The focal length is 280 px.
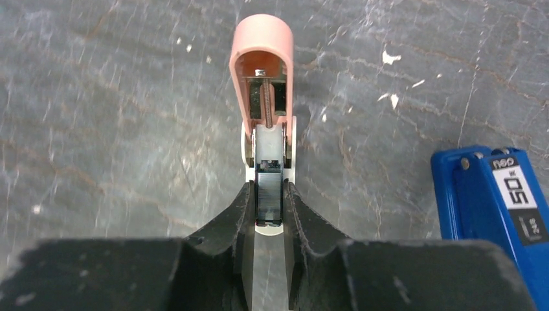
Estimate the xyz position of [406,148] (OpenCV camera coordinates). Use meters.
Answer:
(0.078, -0.005, 0.163)

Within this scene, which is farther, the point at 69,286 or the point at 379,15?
the point at 379,15

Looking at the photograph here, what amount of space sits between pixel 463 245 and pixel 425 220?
0.487 feet

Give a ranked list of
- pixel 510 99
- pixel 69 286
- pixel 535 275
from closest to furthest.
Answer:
1. pixel 69 286
2. pixel 535 275
3. pixel 510 99

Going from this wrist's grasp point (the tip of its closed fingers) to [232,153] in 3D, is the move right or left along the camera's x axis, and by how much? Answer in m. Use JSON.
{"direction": "left", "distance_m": 0.022}

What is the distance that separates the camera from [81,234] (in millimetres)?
165

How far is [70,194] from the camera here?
0.542 feet

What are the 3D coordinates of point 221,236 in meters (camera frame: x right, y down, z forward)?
(-0.014, 0.022, 0.078)

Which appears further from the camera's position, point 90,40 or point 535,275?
point 90,40

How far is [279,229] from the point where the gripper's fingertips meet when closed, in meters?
0.027

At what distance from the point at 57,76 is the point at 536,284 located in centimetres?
26.5

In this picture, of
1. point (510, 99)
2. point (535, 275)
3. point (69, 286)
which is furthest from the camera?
point (510, 99)

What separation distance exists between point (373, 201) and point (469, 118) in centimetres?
7.4

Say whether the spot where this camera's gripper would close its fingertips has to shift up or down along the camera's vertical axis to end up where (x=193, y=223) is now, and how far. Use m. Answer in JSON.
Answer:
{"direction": "down", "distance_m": 0.023}

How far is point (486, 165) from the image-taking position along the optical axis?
13.1 centimetres

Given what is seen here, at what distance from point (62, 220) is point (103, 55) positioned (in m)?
0.101

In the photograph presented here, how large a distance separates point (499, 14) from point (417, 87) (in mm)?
64

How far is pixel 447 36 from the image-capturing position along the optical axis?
163mm

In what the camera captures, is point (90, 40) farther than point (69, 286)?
Yes

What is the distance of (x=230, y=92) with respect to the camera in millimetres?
164

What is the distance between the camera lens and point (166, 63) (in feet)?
0.540

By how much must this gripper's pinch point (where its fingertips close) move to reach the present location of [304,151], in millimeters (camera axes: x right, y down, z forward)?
(20, -20, 14)

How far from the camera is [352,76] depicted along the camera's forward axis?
6.44 inches

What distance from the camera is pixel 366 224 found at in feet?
0.537

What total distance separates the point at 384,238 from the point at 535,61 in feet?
0.445

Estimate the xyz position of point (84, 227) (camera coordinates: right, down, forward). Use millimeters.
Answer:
(-112, 42, 165)

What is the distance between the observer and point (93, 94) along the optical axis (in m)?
0.165
